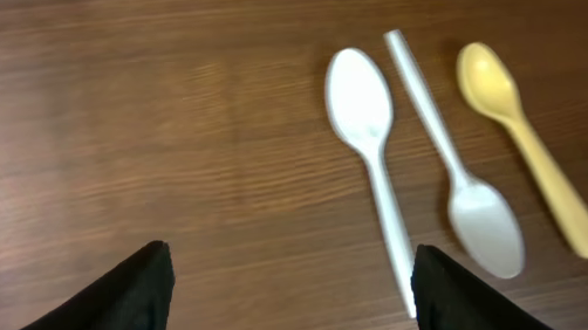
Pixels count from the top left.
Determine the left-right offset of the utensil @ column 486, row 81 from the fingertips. right 4.9 in
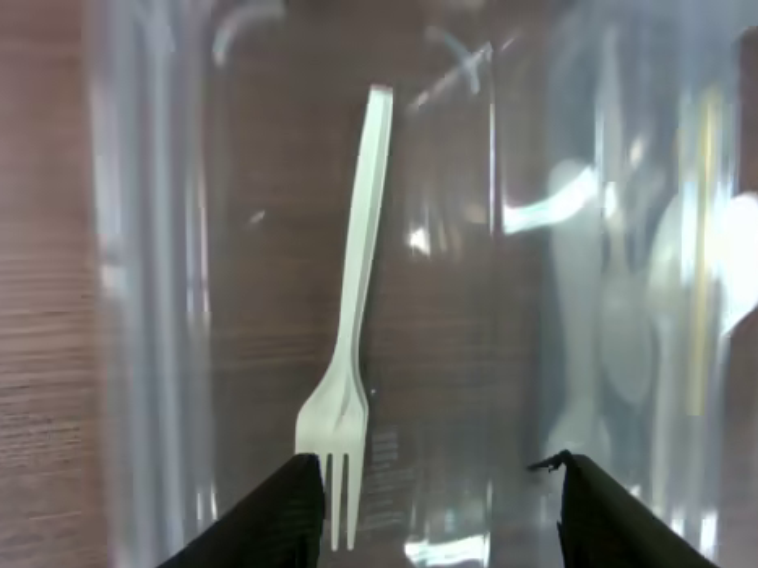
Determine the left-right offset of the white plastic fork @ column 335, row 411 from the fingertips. left 1.7 in
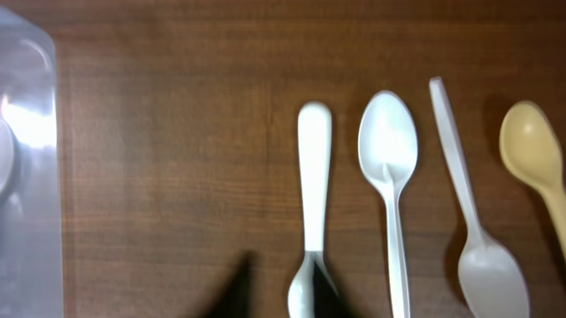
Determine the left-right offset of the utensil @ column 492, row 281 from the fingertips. right 5.2 in
